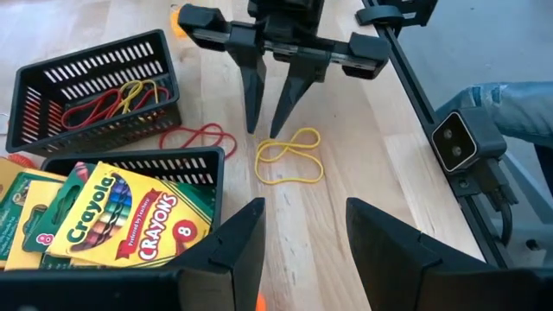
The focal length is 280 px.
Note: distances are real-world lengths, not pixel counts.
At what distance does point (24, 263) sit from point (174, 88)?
17.7 centimetres

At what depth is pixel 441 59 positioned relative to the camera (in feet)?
4.690

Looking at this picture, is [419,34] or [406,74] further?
[419,34]

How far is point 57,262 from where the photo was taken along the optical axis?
189mm

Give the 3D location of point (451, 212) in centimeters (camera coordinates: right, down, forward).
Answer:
(15.2, 4.8, 24.4)

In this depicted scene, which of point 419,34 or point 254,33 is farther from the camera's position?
point 419,34

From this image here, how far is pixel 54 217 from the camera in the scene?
195 millimetres

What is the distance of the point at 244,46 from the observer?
0.231 m

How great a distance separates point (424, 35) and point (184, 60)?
157.8 cm

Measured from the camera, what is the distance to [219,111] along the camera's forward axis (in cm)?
31.4

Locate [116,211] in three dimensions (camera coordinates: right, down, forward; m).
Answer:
(-0.117, 0.038, 0.200)

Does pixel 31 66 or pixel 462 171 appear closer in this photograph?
pixel 462 171

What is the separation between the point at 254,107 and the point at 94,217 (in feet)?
0.479

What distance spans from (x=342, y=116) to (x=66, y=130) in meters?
0.314

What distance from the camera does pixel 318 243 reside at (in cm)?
23.9

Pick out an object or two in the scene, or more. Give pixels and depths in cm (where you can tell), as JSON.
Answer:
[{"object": "red band", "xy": [194, 136]}, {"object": "crayon boxes", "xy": [112, 219], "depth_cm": 19.7}]

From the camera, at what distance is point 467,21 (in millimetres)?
1556

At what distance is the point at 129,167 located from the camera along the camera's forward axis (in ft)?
0.785
